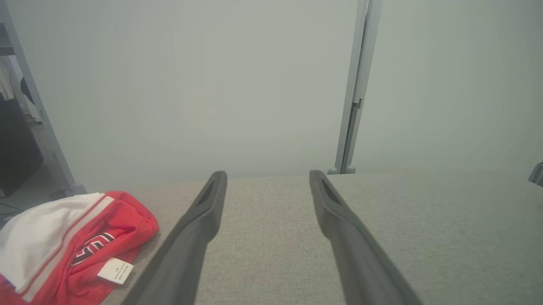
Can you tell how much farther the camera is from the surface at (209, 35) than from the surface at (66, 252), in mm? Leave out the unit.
344
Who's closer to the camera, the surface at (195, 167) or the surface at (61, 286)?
surface at (61, 286)
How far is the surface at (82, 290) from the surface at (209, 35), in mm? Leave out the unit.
621
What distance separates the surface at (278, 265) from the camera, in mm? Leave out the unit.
272
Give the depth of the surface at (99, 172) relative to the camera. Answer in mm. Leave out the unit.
718
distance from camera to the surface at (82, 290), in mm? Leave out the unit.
224
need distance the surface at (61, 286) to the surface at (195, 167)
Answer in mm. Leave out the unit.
556
